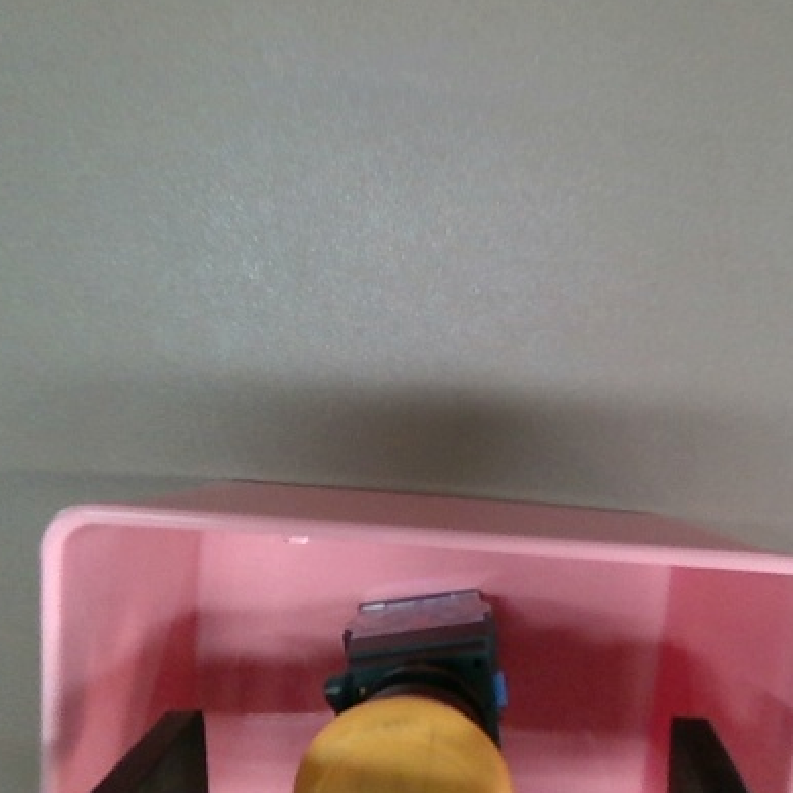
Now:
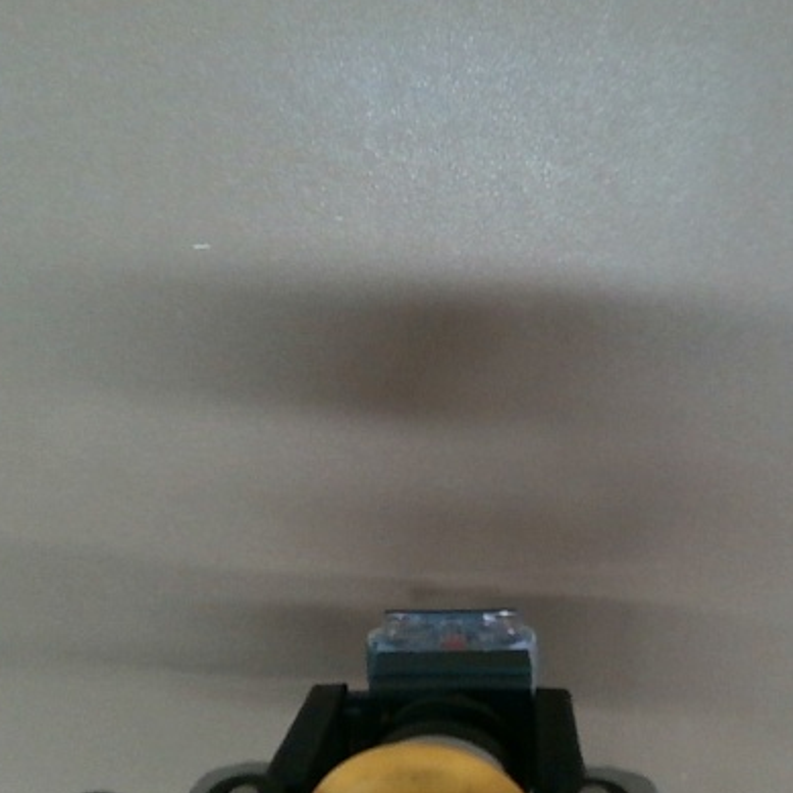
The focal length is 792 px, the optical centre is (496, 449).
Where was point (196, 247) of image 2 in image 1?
out of view
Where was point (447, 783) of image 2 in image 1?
moved
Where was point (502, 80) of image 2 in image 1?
out of view
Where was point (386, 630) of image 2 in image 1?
moved
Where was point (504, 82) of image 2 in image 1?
out of view
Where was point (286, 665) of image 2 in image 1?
out of view
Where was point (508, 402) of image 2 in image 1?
out of view
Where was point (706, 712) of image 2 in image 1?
out of view
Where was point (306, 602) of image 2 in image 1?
out of view
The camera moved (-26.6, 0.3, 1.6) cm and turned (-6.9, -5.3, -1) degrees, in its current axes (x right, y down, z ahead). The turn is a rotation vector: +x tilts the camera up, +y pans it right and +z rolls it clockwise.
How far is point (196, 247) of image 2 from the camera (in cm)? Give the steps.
Same point in image 1: out of view, so can't triangulate
Depth by eye: about 18.5 cm
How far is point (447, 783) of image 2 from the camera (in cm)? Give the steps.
Same point in image 1: it moved, so can't triangulate
Depth by eye: about 11.6 cm
